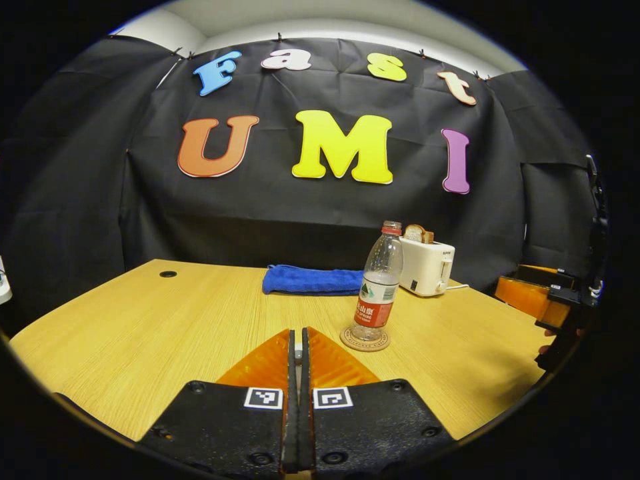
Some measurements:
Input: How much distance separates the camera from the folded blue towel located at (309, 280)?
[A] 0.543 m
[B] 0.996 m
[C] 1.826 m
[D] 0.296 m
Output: [A]
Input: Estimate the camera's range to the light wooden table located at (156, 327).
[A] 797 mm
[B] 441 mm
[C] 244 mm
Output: [C]
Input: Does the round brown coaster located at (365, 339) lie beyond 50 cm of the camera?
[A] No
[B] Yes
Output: [A]
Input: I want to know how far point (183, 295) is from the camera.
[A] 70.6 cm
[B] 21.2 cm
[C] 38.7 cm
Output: [C]
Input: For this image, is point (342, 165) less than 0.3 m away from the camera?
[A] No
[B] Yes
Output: [A]
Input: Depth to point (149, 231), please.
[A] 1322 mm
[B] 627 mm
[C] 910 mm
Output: [B]
